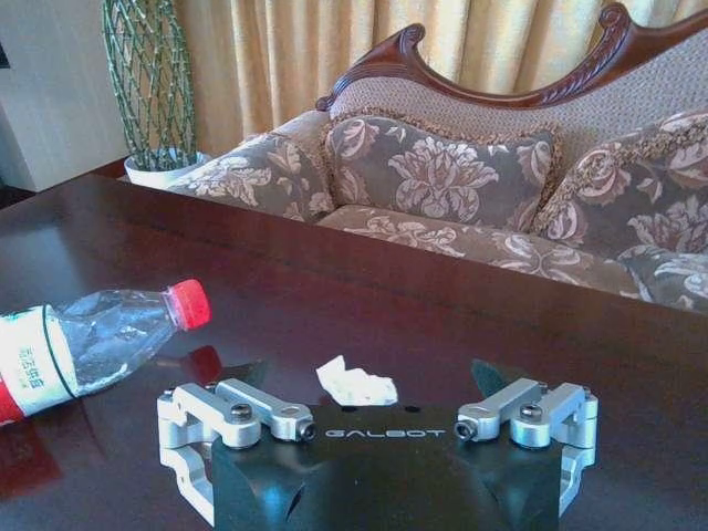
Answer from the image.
From where the picture was taken, the white scrap @ [355, 384] is about 26.1 cm away.
In this image, the depth of pixel [342, 254] is roughly 41.0 cm.
The distance between the lens and pixel [148, 177] is 179.2 cm.
Taking pixel [635, 200] as the reference, pixel [193, 71] is farther away by 125.6 cm.
Seen from the camera, pixel [263, 24] lies at a depth of 207.8 cm.
Pixel [183, 324] lies at roughly 29.0 cm from the camera.
Pixel [344, 314] appears at a camera distance of 33.9 cm.
